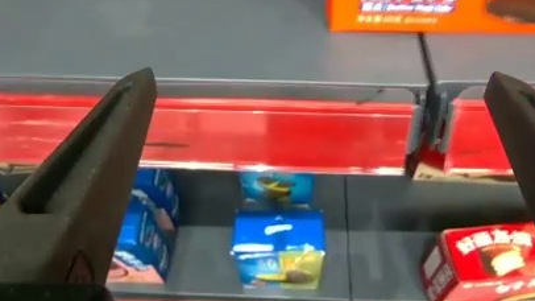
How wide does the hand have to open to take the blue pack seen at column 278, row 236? 9.9 centimeters, roughly.
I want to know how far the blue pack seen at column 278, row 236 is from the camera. Around 47.1 centimeters.
